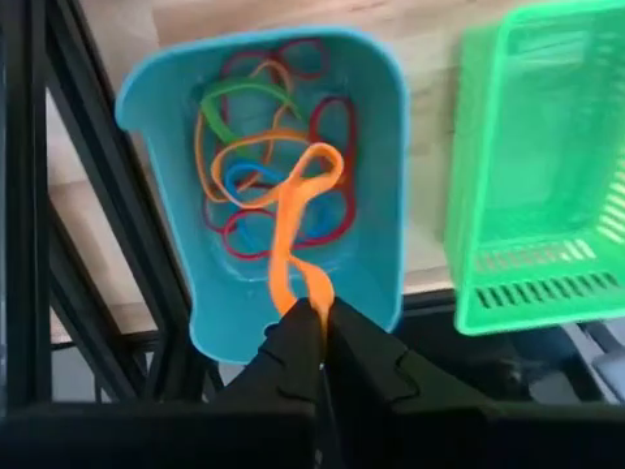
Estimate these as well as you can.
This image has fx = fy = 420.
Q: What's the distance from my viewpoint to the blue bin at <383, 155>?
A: 18.5 cm.
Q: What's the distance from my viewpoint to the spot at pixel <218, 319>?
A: 22.7 cm.
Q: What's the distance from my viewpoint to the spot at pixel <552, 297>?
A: 23.5 cm.
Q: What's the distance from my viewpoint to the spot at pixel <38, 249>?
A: 12.3 cm.
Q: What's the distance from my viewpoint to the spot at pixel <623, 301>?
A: 22.8 cm.
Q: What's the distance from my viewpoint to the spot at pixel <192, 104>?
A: 19.9 cm.
